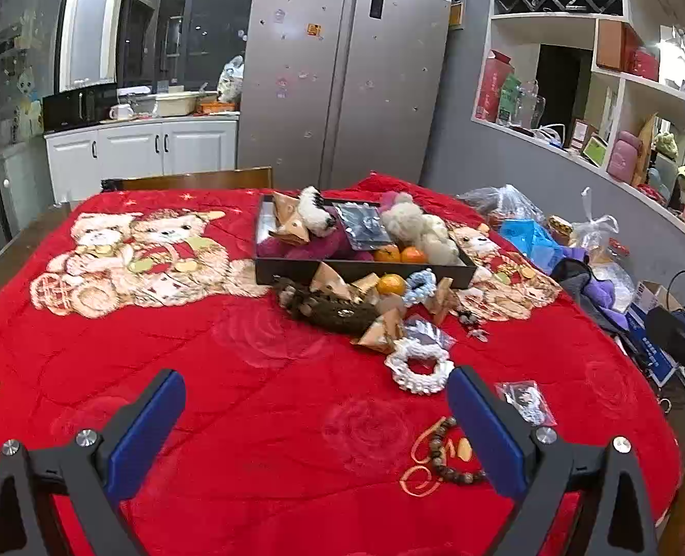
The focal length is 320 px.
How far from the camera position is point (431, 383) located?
0.28 m

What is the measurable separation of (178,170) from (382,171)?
3.815 feet

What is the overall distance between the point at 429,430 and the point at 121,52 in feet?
8.56

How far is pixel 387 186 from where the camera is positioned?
2.359 ft

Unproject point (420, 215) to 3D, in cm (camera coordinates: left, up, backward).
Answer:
(-11.4, 9.0, -44.3)

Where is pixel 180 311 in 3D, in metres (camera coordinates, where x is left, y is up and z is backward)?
(0.178, -0.037, -0.315)

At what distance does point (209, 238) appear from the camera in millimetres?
451

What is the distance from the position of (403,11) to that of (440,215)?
110.0cm

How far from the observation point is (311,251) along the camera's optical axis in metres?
0.38

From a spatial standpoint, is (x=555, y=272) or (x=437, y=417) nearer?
(x=437, y=417)

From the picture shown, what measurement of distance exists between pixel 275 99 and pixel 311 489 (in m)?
1.36

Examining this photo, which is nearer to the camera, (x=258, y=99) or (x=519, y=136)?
(x=519, y=136)

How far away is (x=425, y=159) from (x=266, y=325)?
1.47 meters

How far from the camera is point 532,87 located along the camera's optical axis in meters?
0.94

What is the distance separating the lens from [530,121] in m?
0.98

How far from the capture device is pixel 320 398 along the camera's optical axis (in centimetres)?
26.1

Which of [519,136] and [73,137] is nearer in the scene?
[519,136]

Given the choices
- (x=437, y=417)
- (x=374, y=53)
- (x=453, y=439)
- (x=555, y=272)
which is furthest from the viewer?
(x=374, y=53)

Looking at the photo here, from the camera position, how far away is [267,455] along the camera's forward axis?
207 mm

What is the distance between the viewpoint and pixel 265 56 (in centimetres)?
104.4

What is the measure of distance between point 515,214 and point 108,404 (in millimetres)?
854

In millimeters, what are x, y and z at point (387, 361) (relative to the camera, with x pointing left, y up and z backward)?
(-42, -76, -280)

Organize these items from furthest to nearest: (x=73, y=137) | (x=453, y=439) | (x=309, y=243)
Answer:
(x=73, y=137), (x=309, y=243), (x=453, y=439)
